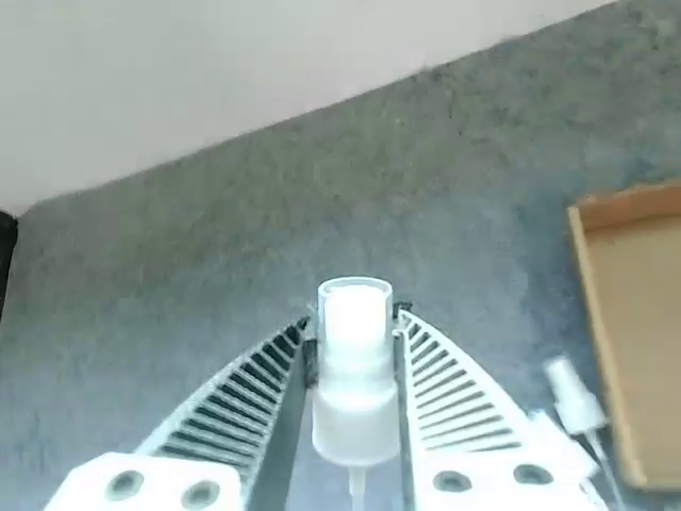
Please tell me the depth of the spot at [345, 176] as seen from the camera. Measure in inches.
About 15.3 in.
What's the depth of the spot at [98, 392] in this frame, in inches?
16.3 in or so.
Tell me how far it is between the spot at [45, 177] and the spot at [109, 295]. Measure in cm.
About 14.1 cm apart.
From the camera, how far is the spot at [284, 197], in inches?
Around 15.9 in.
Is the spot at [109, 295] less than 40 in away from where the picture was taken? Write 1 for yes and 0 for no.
1
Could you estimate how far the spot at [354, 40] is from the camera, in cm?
The camera is 35.8 cm from the spot at [354, 40].
